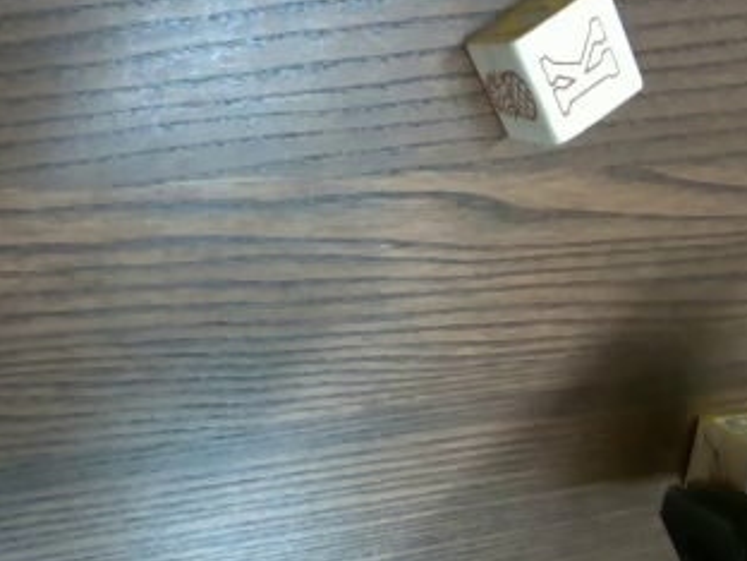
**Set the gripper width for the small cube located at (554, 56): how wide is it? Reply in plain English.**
Width-wise, the small cube located at (554, 56) comes in at 0.039 m.

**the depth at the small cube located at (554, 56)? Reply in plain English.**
The image puts the small cube located at (554, 56) at a depth of 0.194 m.

